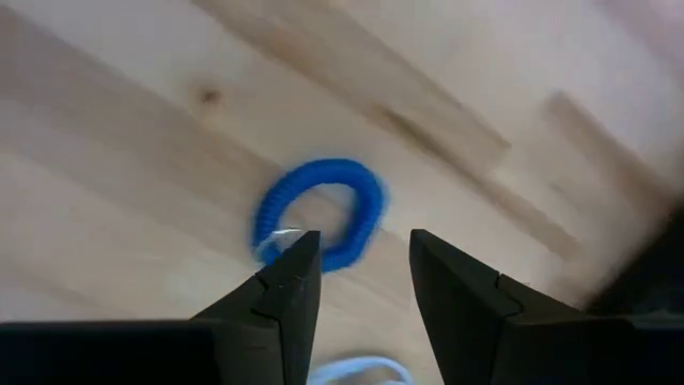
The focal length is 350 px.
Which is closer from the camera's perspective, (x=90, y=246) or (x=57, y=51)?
(x=57, y=51)

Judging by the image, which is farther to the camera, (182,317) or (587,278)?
(587,278)

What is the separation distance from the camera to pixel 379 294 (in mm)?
158

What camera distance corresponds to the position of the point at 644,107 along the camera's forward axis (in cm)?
14.3

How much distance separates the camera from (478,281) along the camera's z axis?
0.072 metres

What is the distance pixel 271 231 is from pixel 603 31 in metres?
0.148

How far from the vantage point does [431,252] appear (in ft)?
0.288

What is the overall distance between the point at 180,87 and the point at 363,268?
0.101m

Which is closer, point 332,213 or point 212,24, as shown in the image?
point 212,24

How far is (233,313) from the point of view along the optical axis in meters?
0.059

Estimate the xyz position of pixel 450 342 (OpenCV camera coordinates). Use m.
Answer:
(0.025, 0.035, 0.079)

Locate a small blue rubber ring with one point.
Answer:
(319, 214)

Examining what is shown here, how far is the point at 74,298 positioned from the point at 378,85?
0.485 feet

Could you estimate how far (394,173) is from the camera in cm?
13.9

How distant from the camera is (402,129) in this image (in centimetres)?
13.4

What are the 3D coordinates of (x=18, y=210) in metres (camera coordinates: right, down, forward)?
(-0.117, 0.007, 0.125)

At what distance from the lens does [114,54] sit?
11.2 centimetres

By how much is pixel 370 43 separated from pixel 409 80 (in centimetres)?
2.0
